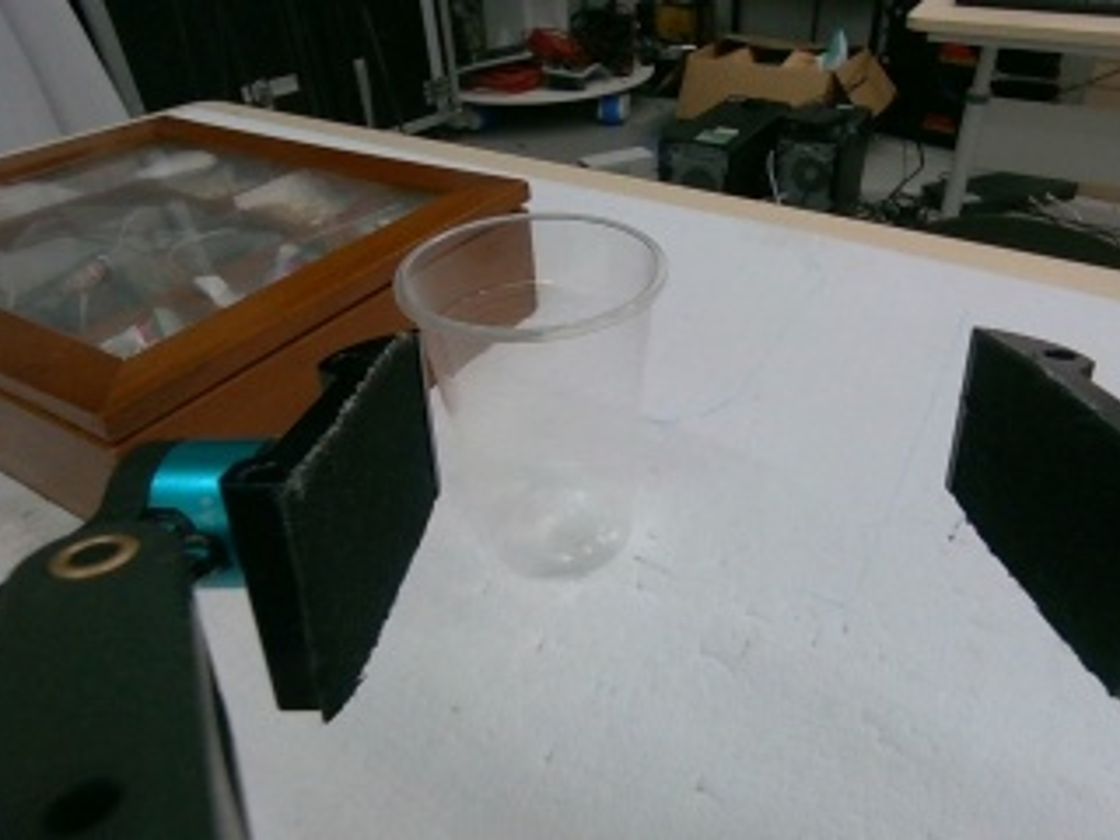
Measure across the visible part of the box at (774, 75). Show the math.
Actual size ~ 66.3 cm
Edge pixels: (683, 77), (882, 73)
Size in pixels = sqrt((882 - 683)**2 + (77 - 73)**2) = 199 px
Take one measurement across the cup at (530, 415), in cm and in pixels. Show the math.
Actual size ~ 10.7 cm
Edge pixels: (530, 215), (530, 572)
Size in pixels = 572 - 215 = 357 px
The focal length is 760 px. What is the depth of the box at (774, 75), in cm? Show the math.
Distance from the camera = focal length * actual size / size in pixels = 760 * 66.3 / 199 = 253.2 cm
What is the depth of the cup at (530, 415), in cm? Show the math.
Distance from the camera = focal length * actual size / size in pixels = 760 * 10.7 / 357 = 22.8 cm
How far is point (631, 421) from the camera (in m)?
0.210
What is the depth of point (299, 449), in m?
0.080
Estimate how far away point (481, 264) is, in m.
0.221
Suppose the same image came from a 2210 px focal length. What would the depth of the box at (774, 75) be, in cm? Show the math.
Distance from the camera = focal length * actual size / size in pixels = 2210 * 66.3 / 199 = 736.3 cm
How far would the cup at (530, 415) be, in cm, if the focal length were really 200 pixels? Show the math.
Distance from the camera = focal length * actual size / size in pixels = 200 * 10.7 / 357 = 6.0 cm
